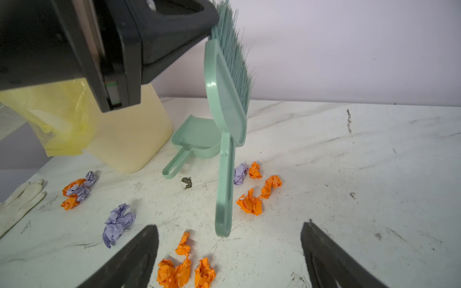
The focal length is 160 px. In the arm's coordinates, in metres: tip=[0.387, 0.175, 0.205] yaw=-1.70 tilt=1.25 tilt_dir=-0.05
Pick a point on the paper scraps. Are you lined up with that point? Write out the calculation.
Paper scraps: at (249, 204)
Going straight down, the gripper lands at: (257, 276)
Gap right in the picture ≈ 0.001 m
Gap up in the picture ≈ 0.089 m
Picture right, in the arm's axes = (cos(yaw), sin(yaw)) = (cos(-1.70), sin(-1.70)) = (-0.129, -0.992)
Picture up, in the arm's axes = (-sin(yaw), cos(yaw)) = (0.992, -0.129)
Move = gap right × picture right + gap up × picture up = 0.001 × (-0.129, -0.992) + 0.089 × (0.992, -0.129) = (0.088, -0.012) m
Target = tip + move = (0.387, 0.175) + (0.088, -0.012) = (0.475, 0.163) m
Length of the move = √(0.088² + (-0.012)²) = 0.089 m
Lined up (within 0.02 m)? 0.089 ≥ 0.02, so no
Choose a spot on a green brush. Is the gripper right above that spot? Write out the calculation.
Green brush: at (225, 104)
Going straight down, the gripper lands at: (257, 276)
Gap right in the picture ≈ 0.005 m, ignoring height (the point only appears left of the landing spot because of the viewpoint)
Gap up in the picture ≈ 0.084 m
Picture right, in the arm's axes = (cos(yaw), sin(yaw)) = (cos(-1.70), sin(-1.70)) = (-0.129, -0.992)
Picture up, in the arm's axes = (-sin(yaw), cos(yaw)) = (0.992, -0.129)
Move = gap right × picture right + gap up × picture up = 0.005 × (-0.129, -0.992) + 0.084 × (0.992, -0.129) = (0.083, -0.016) m
Target = tip + move = (0.387, 0.175) + (0.083, -0.016) = (0.470, 0.159) m
Length of the move = √(0.083² + (-0.016)²) = 0.085 m
Lined up (within 0.02 m)? 0.085 ≥ 0.02, so no
